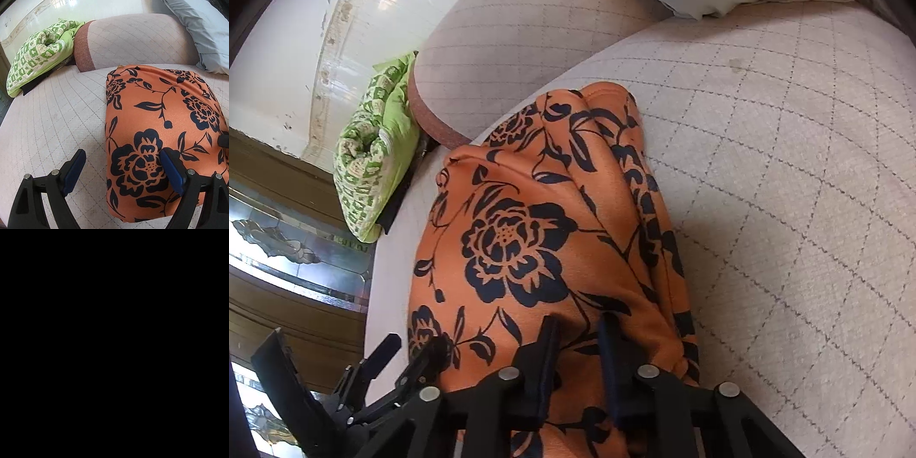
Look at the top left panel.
Say which is more distant from the camera: the quilted sofa seat @ (x=52, y=114) or the spot at (x=130, y=197).
1) the quilted sofa seat @ (x=52, y=114)
2) the spot at (x=130, y=197)
1
Which lies at a shorter distance from the camera: the green patterned cushion @ (x=39, y=58) or the spot at (x=45, y=169)?
1) the spot at (x=45, y=169)
2) the green patterned cushion @ (x=39, y=58)
1
I want to know how far the quilted sofa seat @ (x=52, y=114) is from the spot at (x=34, y=92).
1) 115 millimeters
2) 536 millimeters
3) 249 millimeters
4) 54 millimeters
3
Based on this photo, what's the distance between the spot at (x=47, y=124) and the green patterned cushion @ (x=39, y=58)?
1) 246 millimeters
2) 462 millimeters
1
Quick one: depth of the spot at (x=60, y=125)?
1) 136 millimeters
2) 222 millimeters
3) 51 millimeters
4) 83 millimeters
2
i need the depth for the spot at (x=47, y=124)
1) 235 millimeters
2) 332 millimeters
3) 469 millimeters
1
Let me know the depth of the spot at (x=34, y=92).
1) 380 millimeters
2) 208 millimeters
1
Please determine whether the spot at (x=168, y=146) is closer to the camera than the spot at (x=145, y=104).
1) Yes
2) No
1
